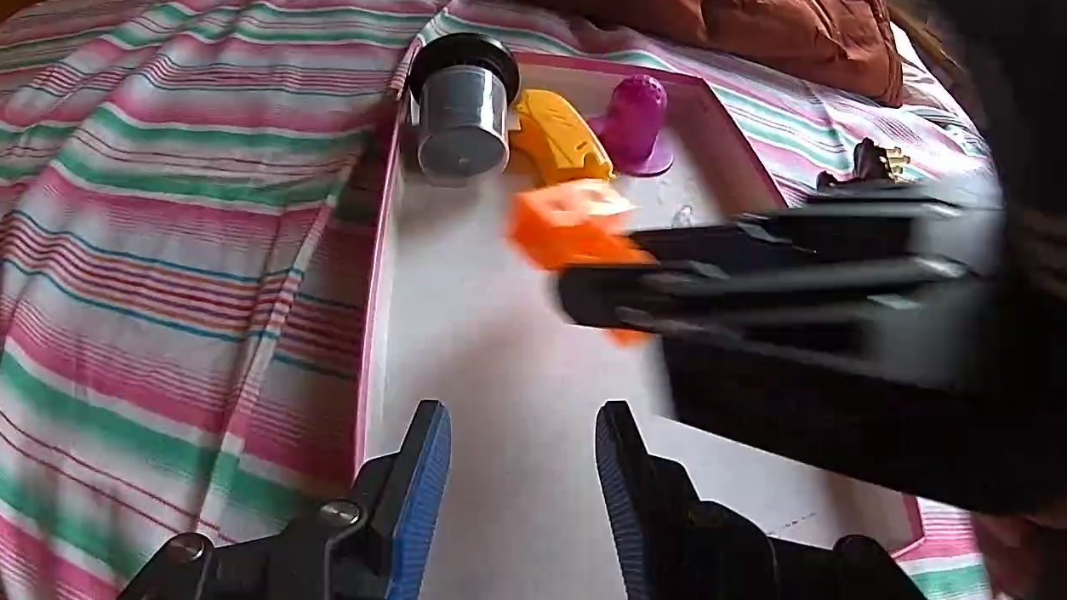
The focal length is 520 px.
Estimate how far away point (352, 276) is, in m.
0.21
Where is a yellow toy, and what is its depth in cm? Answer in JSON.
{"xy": [555, 134], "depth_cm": 25.1}
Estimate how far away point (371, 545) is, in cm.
7.3
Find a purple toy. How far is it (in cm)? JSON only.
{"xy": [630, 127], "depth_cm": 27.3}
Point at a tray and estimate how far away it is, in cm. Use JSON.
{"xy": [470, 327], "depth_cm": 20.1}
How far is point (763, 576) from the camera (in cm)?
6.0
